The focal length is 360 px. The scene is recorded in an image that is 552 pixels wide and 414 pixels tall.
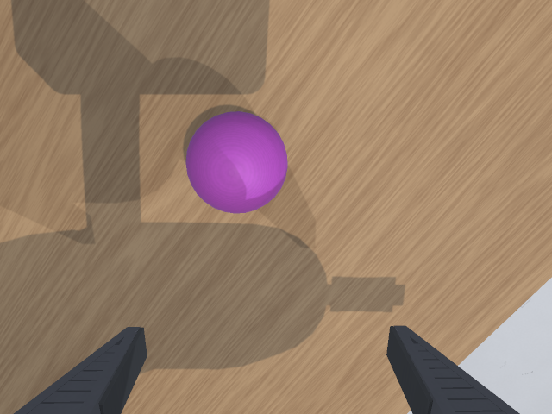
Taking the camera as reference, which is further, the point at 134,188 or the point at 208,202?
the point at 134,188

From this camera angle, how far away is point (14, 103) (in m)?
0.127

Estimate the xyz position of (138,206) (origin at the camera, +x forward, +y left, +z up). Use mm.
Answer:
(137, 52, 0)

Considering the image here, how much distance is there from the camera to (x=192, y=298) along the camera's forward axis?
149 mm

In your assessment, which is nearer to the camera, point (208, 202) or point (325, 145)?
point (208, 202)

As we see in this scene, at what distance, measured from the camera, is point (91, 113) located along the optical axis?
0.128m

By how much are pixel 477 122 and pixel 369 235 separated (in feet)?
0.181

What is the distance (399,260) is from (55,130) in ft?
0.450

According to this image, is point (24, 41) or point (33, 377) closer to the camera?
point (24, 41)

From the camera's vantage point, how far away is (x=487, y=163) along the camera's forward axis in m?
0.133

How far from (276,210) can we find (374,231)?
39 millimetres

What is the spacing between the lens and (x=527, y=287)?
14.8 cm

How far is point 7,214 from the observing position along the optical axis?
0.138 metres

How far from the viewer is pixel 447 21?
120mm

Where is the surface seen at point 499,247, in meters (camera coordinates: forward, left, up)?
(0.143, -0.088, -0.016)

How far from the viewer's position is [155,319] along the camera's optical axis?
15.1 cm

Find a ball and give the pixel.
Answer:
(236, 162)

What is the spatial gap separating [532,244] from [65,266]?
0.184m
